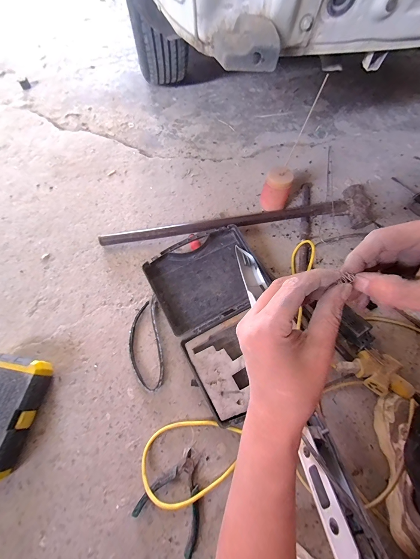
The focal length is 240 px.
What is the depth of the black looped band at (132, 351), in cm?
61.4
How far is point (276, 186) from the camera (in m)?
0.748
